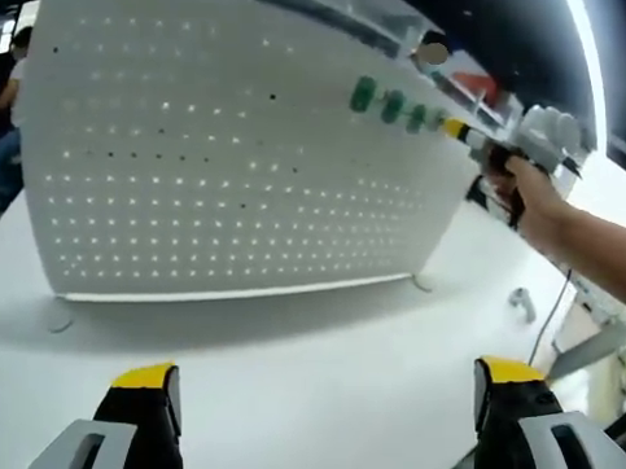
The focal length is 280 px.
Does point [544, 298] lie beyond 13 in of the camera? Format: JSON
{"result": true}
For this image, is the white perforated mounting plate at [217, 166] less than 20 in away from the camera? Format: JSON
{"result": true}
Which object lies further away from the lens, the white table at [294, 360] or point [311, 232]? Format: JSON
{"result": "point [311, 232]"}
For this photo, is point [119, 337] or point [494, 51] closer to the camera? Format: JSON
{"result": "point [119, 337]"}
